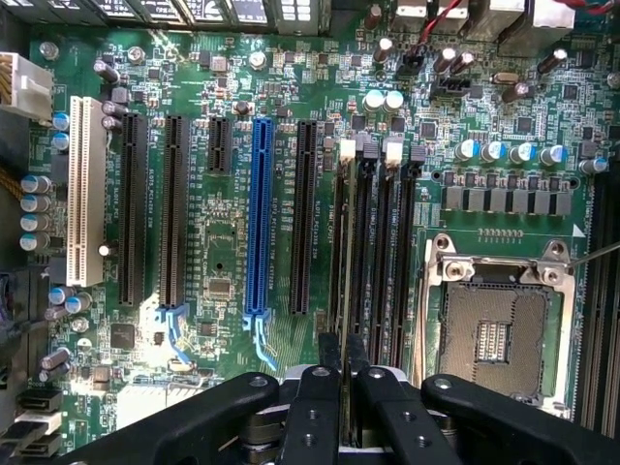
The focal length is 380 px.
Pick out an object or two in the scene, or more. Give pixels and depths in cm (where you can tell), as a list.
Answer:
- ram (346,271)
- motherboard (223,262): 18.5 cm
- processor socket (494,333): 18.4 cm
- blue socket (262,213): 17.6 cm

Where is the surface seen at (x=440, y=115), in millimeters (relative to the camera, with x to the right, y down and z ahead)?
(62, -58, 180)

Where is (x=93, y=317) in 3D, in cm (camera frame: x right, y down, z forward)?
(-10.6, 4.0, 18.6)

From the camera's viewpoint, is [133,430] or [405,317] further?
[405,317]

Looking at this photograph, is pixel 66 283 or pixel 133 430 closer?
pixel 133 430

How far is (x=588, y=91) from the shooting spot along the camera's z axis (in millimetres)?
179

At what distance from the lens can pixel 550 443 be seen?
7.6cm

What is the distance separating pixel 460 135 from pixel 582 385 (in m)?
0.138

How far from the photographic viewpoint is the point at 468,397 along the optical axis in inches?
3.77

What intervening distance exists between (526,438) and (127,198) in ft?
0.565

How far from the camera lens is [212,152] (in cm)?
17.5

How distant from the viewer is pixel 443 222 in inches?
7.18

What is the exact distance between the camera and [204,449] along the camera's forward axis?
3.40 inches

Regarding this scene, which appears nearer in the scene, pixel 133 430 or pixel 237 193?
pixel 133 430

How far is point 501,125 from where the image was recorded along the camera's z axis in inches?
7.09

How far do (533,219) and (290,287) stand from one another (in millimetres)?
121

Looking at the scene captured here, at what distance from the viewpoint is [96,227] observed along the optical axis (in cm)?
17.6

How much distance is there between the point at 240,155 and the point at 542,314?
6.48 inches
